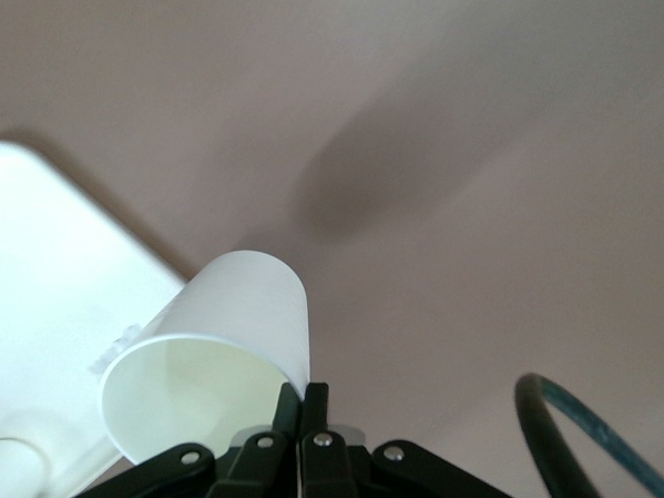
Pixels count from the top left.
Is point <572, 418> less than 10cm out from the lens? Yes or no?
no
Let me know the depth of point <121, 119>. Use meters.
Close to 0.268m.
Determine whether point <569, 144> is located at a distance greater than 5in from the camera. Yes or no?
yes
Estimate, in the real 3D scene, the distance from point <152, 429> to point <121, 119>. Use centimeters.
Roughly 19.3cm.
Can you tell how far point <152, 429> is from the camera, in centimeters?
Roughly 16.7cm.
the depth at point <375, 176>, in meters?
0.274m, roughly.
